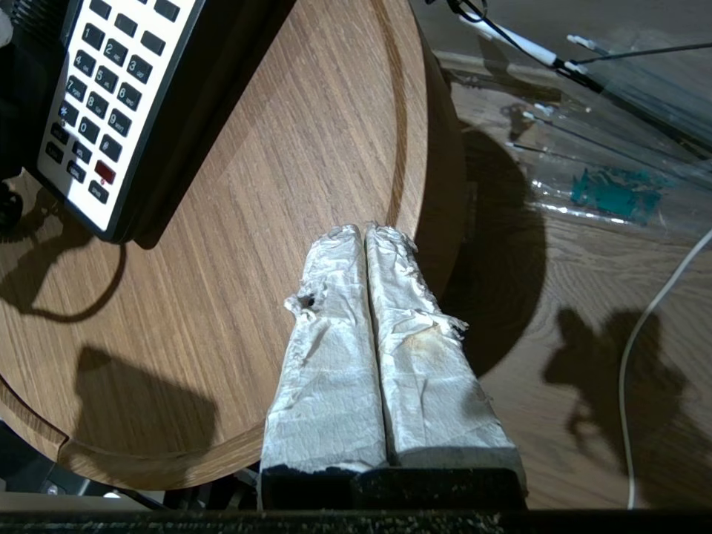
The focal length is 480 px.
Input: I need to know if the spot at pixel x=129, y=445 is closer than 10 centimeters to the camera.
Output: No
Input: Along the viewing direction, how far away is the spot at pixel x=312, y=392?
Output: 7.8 centimeters
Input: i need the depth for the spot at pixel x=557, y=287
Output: 75.8 centimeters
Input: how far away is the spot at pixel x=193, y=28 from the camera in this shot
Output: 22.3 centimeters
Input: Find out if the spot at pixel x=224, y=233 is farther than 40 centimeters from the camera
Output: No
